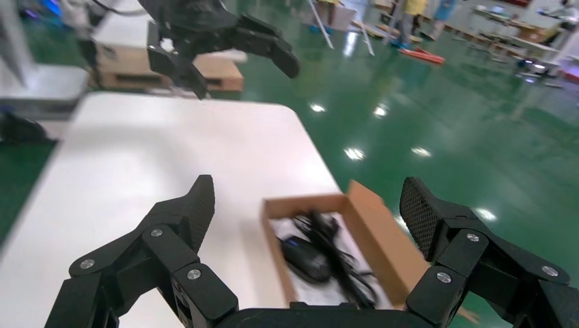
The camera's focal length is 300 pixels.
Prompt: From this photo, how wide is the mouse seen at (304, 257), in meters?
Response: ~0.053 m

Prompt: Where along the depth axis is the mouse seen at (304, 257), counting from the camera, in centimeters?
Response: ~48.3 cm

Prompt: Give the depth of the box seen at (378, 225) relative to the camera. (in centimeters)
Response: ~54.0 cm

